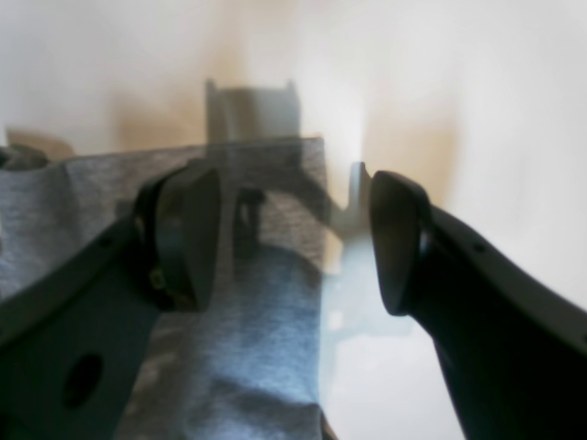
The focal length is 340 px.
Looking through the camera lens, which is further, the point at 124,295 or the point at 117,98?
the point at 117,98

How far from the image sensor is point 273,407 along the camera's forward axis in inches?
6.59

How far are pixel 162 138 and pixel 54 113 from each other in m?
0.05

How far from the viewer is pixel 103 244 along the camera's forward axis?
0.08 metres

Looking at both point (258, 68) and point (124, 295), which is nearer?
point (124, 295)

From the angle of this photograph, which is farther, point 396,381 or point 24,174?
point 396,381

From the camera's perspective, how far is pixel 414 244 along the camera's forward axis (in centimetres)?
8.0

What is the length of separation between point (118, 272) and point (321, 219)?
0.08 meters

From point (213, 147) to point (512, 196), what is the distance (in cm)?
12.1

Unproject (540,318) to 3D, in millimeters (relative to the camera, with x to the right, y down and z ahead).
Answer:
(40, 16, 54)

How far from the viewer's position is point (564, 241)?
136mm

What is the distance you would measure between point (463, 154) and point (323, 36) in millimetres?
70

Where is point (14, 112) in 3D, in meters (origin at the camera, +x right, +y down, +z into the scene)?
(-0.115, -0.045, 0.137)

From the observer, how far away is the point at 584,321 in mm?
54

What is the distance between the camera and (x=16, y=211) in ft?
0.38

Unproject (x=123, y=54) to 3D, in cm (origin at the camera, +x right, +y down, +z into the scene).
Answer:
(-6.5, -6.4, 12.8)

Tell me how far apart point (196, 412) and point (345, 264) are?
0.364 ft

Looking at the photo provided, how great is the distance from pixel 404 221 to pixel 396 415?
12.3 cm

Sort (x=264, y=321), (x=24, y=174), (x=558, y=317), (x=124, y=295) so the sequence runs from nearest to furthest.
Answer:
(x=558, y=317)
(x=124, y=295)
(x=24, y=174)
(x=264, y=321)

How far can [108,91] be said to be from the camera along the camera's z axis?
132 millimetres

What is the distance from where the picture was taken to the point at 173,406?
0.561ft

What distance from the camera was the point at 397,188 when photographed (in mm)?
92

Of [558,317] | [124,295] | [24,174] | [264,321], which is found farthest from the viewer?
[264,321]
